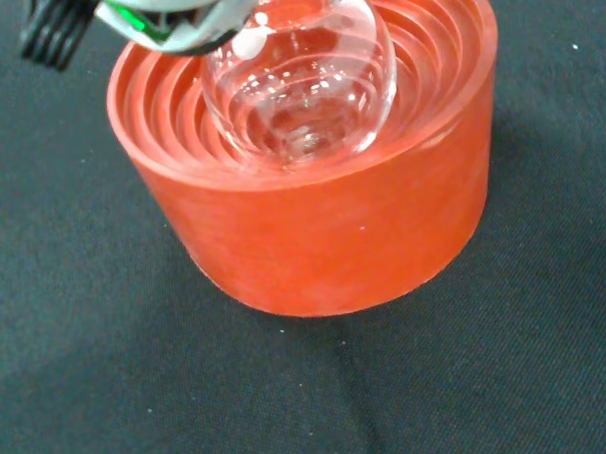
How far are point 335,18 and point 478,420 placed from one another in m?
0.097

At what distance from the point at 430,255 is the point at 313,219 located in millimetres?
39

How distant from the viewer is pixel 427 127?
12.5 cm

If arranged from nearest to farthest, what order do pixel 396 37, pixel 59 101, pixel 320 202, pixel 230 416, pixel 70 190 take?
1. pixel 320 202
2. pixel 230 416
3. pixel 396 37
4. pixel 70 190
5. pixel 59 101

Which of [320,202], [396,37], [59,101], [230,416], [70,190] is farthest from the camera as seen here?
[59,101]

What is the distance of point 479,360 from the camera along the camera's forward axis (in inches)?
5.66

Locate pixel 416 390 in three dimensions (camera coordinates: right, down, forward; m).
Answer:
(0.026, 0.038, 0.142)

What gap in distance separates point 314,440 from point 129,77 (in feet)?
0.334

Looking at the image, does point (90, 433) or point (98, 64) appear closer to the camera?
point (90, 433)

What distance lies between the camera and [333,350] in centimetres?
15.2

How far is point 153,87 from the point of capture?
0.535ft

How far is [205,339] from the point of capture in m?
0.161

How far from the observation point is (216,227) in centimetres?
13.7

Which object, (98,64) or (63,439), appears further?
(98,64)

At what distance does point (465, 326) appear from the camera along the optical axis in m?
0.150

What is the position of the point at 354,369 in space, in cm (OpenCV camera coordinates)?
(1.2, 3.5, 14.8)

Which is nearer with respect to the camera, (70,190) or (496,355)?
(496,355)

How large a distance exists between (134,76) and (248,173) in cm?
4.2

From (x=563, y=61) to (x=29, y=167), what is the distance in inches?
7.43

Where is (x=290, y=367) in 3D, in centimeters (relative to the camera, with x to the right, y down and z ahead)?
(-0.3, 3.5, 15.1)

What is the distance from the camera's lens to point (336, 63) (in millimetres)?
145

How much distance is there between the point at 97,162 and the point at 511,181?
13.8 centimetres

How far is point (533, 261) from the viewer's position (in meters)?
0.158
